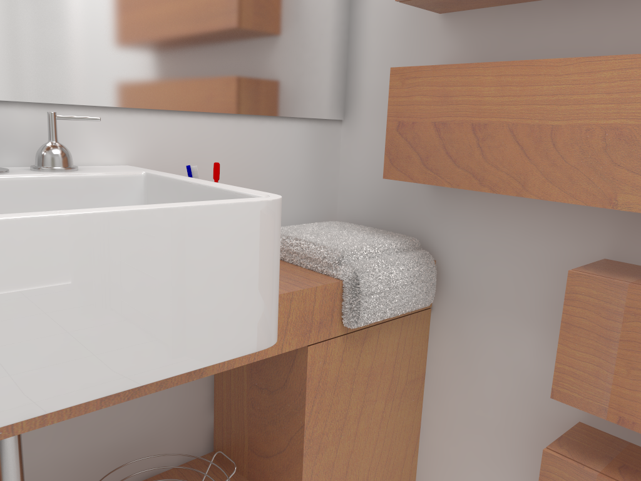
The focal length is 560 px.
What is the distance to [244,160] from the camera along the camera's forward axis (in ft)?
4.50

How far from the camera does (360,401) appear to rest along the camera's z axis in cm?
128

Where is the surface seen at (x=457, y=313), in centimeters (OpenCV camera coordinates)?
(34, 18, 135)

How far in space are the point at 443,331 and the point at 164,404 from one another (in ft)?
2.32

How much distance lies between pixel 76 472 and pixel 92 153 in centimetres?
70

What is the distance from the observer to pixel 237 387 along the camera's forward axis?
4.42 feet

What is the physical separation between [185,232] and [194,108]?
648 millimetres

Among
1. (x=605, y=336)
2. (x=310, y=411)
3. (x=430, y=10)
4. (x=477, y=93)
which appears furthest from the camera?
(x=430, y=10)

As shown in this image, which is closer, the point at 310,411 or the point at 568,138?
the point at 568,138

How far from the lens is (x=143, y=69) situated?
3.78ft

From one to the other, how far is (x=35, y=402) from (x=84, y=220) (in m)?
0.20

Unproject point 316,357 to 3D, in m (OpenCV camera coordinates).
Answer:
(-0.01, 0.24, 1.15)

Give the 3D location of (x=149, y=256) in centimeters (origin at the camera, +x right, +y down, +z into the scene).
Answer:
(-20, 2, 65)

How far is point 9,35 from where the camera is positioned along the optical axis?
980mm

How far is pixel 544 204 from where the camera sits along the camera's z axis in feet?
3.82

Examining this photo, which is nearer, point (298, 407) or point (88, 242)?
point (88, 242)

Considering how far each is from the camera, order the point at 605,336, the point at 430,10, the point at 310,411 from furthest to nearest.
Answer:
the point at 430,10 > the point at 310,411 > the point at 605,336

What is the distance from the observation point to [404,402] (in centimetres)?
141

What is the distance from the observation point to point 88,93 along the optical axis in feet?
3.57

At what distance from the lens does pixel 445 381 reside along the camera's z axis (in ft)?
4.60

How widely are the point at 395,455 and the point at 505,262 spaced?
0.58 metres

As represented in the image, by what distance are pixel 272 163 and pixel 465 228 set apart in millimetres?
512

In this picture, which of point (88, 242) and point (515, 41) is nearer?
point (88, 242)
